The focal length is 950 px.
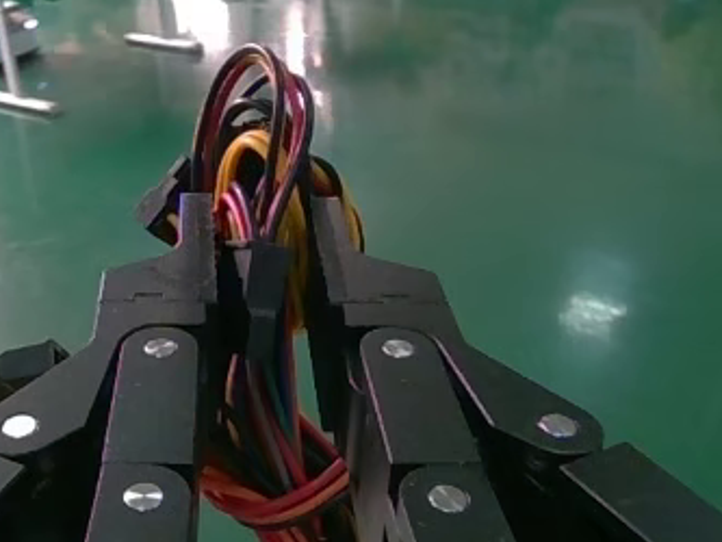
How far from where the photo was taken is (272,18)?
16.457ft

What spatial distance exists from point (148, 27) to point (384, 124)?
6.377 feet

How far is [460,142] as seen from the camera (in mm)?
3463

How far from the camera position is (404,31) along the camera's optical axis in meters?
4.70

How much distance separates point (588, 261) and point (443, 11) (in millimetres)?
2583

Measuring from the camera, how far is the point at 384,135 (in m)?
3.56

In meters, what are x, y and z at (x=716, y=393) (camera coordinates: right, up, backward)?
(0.750, -0.259, -2.211)

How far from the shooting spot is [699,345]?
236.3 cm

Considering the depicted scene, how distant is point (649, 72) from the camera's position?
3957mm

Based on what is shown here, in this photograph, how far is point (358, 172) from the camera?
10.798 feet

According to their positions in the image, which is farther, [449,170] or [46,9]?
[46,9]

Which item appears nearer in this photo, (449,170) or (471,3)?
(449,170)

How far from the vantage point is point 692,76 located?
3899 mm

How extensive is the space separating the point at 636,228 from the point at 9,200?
200.5 centimetres

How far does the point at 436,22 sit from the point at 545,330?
2697 mm

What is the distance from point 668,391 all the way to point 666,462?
23.7 cm

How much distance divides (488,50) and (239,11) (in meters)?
1.55

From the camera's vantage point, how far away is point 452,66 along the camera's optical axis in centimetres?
418.2

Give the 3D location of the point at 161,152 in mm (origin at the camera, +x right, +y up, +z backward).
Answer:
(-746, 440, -3440)

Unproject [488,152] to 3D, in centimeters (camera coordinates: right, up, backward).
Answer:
(42.6, 41.4, -337.6)
